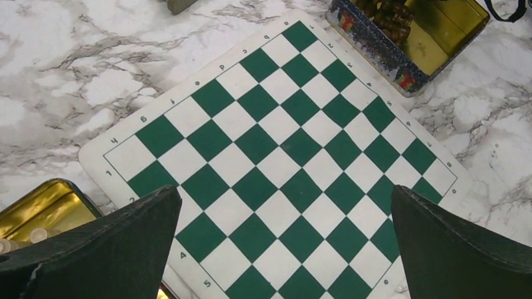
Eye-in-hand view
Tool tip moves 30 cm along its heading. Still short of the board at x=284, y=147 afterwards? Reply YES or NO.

NO

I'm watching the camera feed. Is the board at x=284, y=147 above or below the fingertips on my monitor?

above

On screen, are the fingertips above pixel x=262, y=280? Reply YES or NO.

YES

